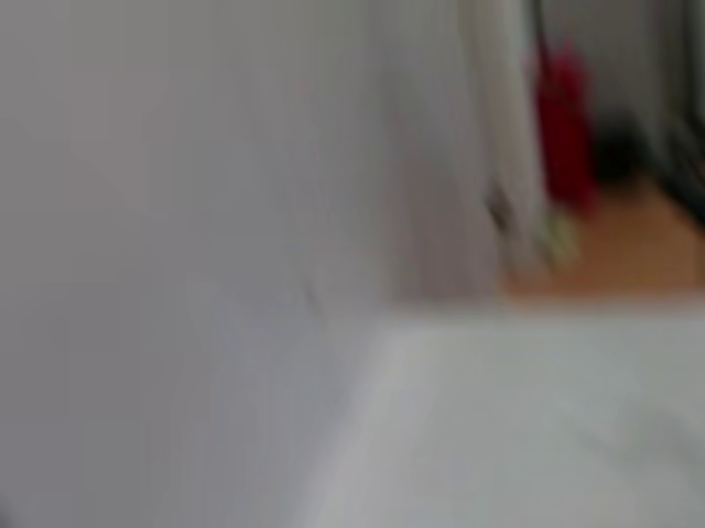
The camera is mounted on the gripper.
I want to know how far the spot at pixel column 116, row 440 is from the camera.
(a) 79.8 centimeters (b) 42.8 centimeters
b
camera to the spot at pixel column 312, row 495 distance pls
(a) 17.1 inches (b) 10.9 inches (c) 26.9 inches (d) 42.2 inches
c
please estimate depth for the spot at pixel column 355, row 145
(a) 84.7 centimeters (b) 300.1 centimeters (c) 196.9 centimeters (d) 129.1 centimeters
a
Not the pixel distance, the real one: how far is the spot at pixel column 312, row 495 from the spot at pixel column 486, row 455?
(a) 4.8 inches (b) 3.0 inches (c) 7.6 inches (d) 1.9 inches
c
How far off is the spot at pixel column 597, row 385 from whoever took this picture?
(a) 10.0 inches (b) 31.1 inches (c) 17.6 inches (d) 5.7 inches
b
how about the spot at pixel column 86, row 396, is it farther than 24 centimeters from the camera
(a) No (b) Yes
b
